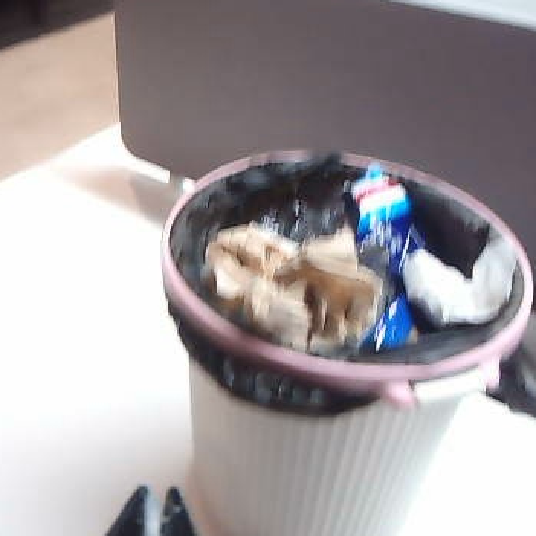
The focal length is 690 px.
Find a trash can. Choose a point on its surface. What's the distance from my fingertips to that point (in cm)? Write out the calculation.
Where the fingertips would meet: pixel (153, 500), depth ~ 9.6 cm
Trash can: pixel (312, 446), depth ~ 43.4 cm
Forward = object depth - fingertip depth = 43.4 - 9.6 = 33.8 cm
Right of the fingertips ~ 6.8 cm
Down from the fingertips ~ 9.8 cm
Straight-line distance = sqrt(forward**2 + right**2 + down**2) = sqrt(33.8**2 + 6.8**2 + 9.8**2) = 35.8 cm
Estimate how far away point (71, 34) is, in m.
3.839
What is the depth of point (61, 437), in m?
0.649
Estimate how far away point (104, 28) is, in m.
3.926
